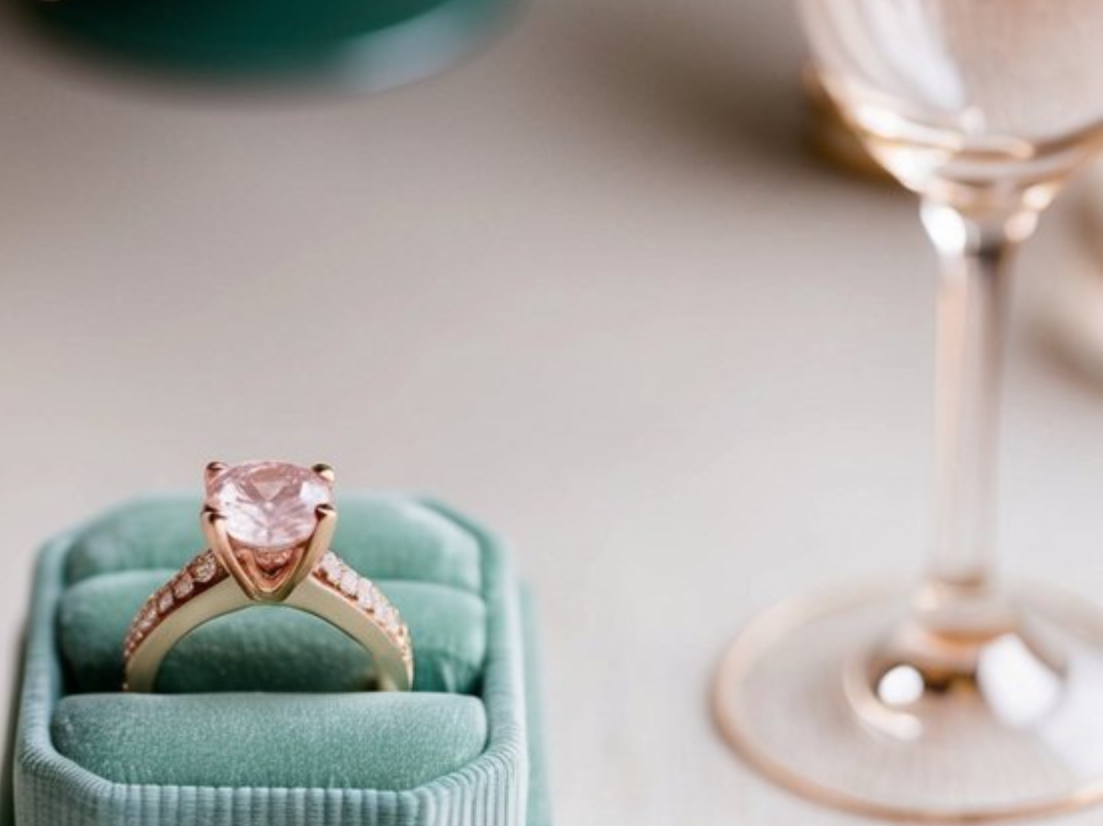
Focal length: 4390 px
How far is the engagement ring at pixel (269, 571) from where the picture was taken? Roughly 41.6 centimeters
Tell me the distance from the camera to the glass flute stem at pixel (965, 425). Roughly 47.6 centimeters
